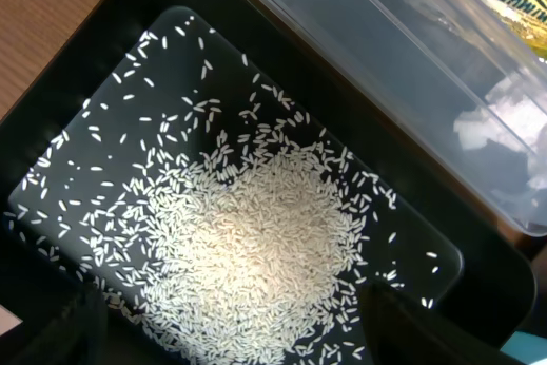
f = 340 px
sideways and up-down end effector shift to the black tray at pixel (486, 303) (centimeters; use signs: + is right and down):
[15.2, 8.2]
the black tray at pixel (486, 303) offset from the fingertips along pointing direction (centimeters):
7.8
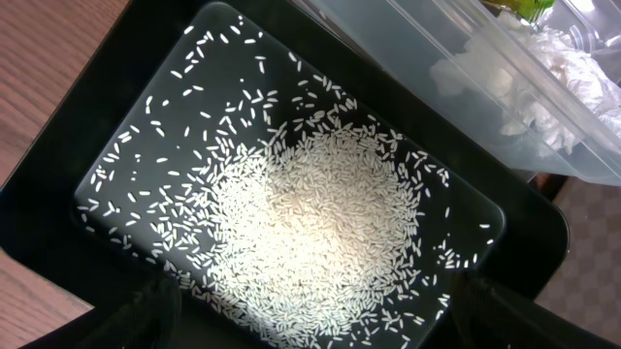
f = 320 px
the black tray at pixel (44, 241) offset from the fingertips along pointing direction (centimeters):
6.8
